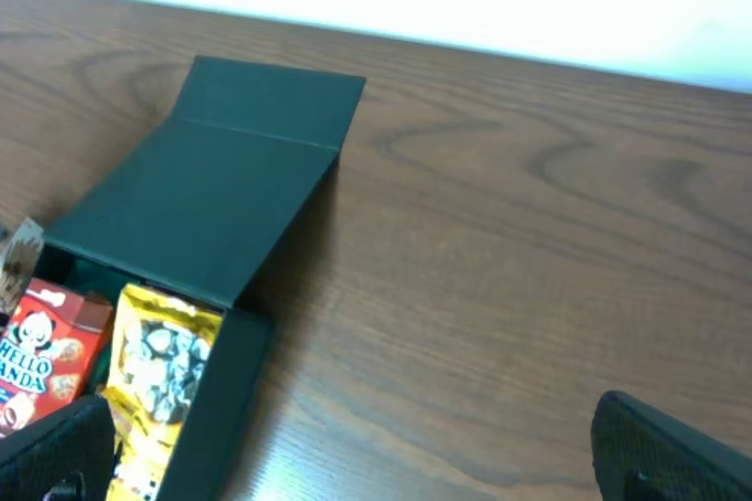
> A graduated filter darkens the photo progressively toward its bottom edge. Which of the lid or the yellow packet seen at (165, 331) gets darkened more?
the yellow packet
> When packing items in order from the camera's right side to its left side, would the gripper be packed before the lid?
yes
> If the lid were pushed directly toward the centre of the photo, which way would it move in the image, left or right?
right
